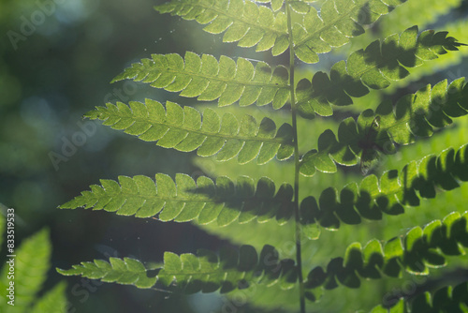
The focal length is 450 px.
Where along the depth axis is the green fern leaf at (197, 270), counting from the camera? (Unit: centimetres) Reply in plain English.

About 17.1 centimetres.

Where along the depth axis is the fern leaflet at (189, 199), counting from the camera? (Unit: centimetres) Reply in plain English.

About 17.7 centimetres.

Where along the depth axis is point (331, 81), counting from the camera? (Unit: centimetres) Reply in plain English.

About 17.8 centimetres.

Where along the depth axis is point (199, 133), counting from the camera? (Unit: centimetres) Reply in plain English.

About 18.1 centimetres.

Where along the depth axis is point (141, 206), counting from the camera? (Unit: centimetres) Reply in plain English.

About 17.5 centimetres.

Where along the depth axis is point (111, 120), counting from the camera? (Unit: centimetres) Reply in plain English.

About 17.3 centimetres.

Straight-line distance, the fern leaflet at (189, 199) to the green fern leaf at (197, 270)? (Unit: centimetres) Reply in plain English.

Roughly 2.7 centimetres.

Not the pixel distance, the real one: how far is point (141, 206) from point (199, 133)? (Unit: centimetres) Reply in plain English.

Roughly 3.6 centimetres.

